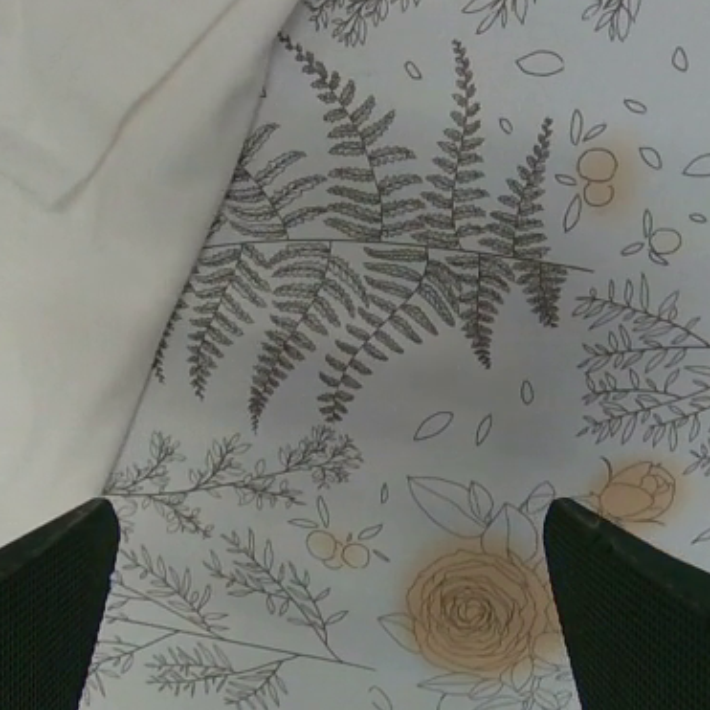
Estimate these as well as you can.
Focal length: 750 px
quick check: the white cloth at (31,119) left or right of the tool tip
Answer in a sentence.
Compared with the jaws, the white cloth at (31,119) is off to the left.
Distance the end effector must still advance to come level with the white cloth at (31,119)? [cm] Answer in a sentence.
The axial distance from the jaws to the white cloth at (31,119) is 11.1 centimeters.
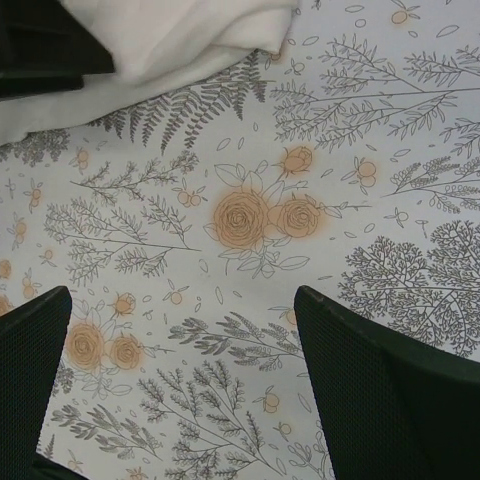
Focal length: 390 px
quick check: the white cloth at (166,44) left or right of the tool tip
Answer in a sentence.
Compared with the jaws, the white cloth at (166,44) is off to the left.
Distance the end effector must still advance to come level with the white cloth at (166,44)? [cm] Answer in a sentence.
The axial distance from the jaws to the white cloth at (166,44) is 20.6 centimeters.
